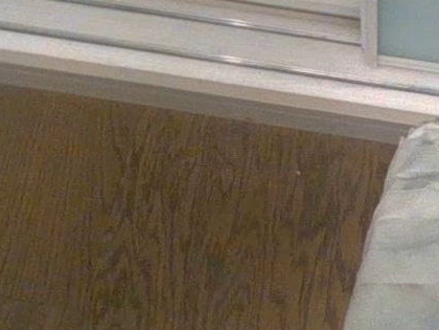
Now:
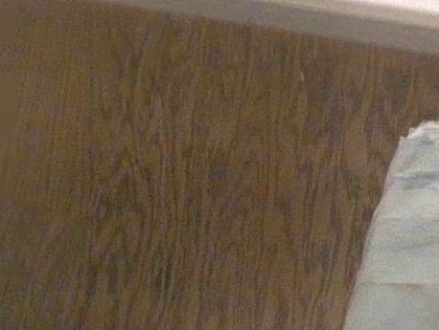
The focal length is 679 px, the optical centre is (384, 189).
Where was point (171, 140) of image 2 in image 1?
[169, 235]
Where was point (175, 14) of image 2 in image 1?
[175, 110]
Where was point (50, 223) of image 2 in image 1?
[47, 319]
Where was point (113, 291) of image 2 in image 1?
out of view
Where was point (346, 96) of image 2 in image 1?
[341, 191]
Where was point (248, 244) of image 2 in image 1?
out of view
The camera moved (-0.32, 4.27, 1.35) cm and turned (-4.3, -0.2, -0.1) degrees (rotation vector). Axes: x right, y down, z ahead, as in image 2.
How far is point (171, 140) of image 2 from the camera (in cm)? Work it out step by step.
Same point in image 1: (169, 235)
Lens distortion: small
Corrected for the turn = (169, 235) rotated by (4.3, 0.2, 0.1) degrees = (172, 184)
Parallax in y = 184 - 140 = 44 px
Pixels from centre = 184 - 189 = -5 px
Depth = (focal length * move down - pixels from centre * move ahead) / parallax = (679 * 4.27 - (-5) * 1.35) / 44 = (2899.33 - (-6.75)) / 44 = 2906.08 / 44 = 66.0 cm
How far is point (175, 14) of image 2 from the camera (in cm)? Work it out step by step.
Same point in image 1: (175, 110)
Lens distortion: small
Corrected for the turn = (175, 110) rotated by (4.3, 0.2, 0.1) degrees = (175, 58)
Parallax in y = 58 - 14 = 44 px
Pixels from centre = 58 - 189 = -131 px
Depth = (focal length * move down - pixels from centre * move ahead) / parallax = (679 * 4.27 - (-131) * 1.35) / 44 = (2899.33 - (-176.85)) / 44 = 3076.18 / 44 = 69.9 cm
